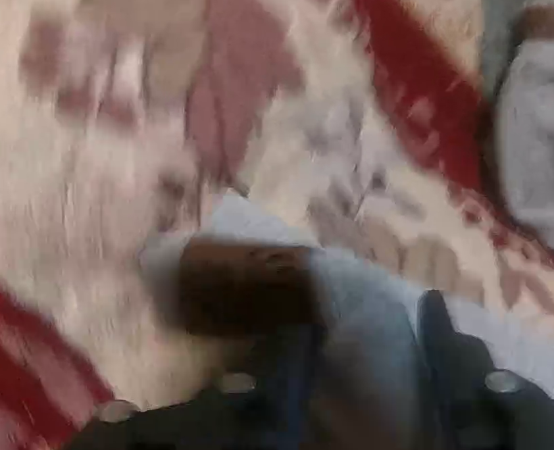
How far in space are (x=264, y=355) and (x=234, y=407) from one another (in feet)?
0.060

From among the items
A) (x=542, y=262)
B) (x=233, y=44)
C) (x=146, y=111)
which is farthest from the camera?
(x=542, y=262)

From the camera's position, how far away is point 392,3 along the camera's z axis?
358 millimetres

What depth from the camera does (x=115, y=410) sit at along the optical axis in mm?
79

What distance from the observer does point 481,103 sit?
14.03 inches

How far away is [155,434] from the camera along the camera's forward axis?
0.237 feet

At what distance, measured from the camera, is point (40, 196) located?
0.464ft

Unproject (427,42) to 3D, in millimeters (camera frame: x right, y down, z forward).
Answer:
(143, -181, 364)

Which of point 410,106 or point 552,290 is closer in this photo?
point 552,290

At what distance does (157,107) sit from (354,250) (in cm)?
14.4

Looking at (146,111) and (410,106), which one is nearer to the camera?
(146,111)

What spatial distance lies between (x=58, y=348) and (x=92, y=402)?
0.083 ft

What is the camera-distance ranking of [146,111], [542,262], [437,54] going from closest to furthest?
[146,111], [542,262], [437,54]

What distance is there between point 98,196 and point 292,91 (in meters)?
0.144

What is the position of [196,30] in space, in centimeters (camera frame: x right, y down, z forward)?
(-4.7, -10.1, 20.2)

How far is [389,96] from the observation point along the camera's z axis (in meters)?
0.342

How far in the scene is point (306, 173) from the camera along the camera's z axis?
0.869 feet

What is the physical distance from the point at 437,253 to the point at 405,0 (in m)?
0.269

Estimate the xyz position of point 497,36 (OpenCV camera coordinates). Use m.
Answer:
(0.212, -0.189, 0.339)

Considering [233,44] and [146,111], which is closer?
[146,111]

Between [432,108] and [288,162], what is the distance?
189 millimetres

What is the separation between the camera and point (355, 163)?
30.1 cm

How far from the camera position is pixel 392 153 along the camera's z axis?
32.9 centimetres
